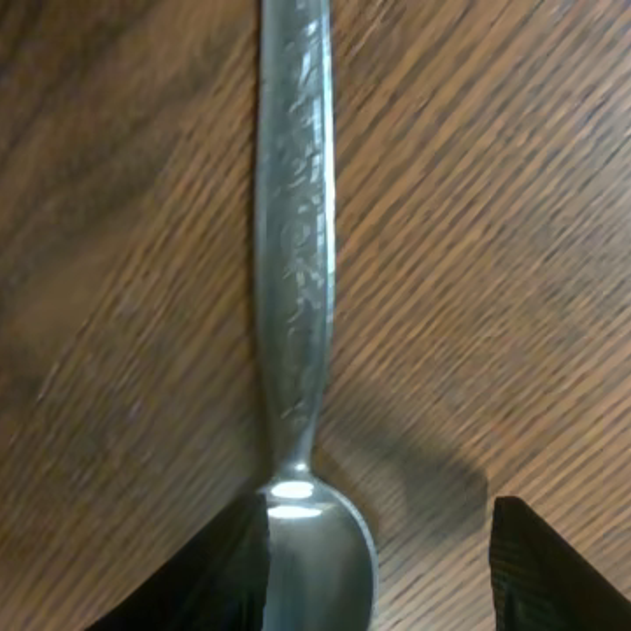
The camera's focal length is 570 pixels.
- the thin metal handle seen at (295, 190) left/right of gripper: left
- sideways alignment to the spoon seen at (321, 545): left: 1 cm
- Up or down in image to aim the fingers at the thin metal handle seen at (295, 190): up
- the spoon seen at (321, 545) up/down from approach axis (gripper frame): down: 1 cm
